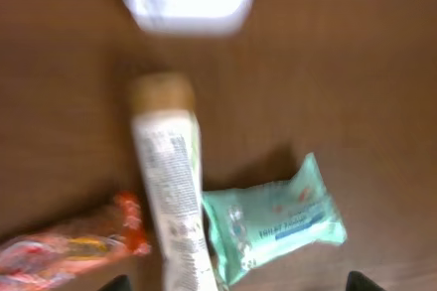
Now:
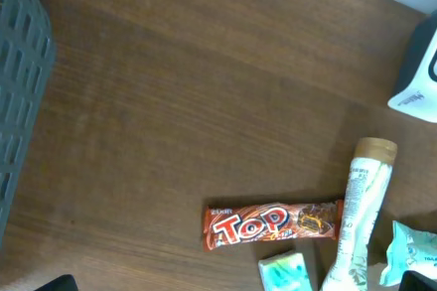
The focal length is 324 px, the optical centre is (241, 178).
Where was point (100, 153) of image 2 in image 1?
out of view
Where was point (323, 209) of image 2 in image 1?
[94, 219]
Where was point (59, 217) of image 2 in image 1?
out of view
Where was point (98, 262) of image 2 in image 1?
out of view
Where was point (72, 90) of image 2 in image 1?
out of view
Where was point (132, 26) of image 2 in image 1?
out of view
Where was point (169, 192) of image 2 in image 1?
out of view
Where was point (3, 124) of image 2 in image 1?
out of view
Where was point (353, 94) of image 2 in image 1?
[79, 27]
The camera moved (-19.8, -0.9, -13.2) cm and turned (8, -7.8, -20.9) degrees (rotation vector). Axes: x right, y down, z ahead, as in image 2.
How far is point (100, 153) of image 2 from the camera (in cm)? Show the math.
Match in image 1: out of view, so can't triangulate
Estimated depth ~ 37.7 cm
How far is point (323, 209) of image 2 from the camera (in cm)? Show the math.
Match in image 1: (94, 219)
Lens distortion: small
With the camera's turn undone = (94, 219) rotated by (-8, 7.8, 20.9) degrees = (129, 216)
Parallax in x = 129 - 323 = -194 px
Pixels from centre = 129 - 241 = -112 px
Depth = (focal length * move right - pixels from centre * move ahead) / parallax = (324 * (-19.8) - (-112) * (-13.2)) / (-194) = (-6415.2 - 1478.4) / (-194) = -7893.6 / (-194) = 40.7 cm
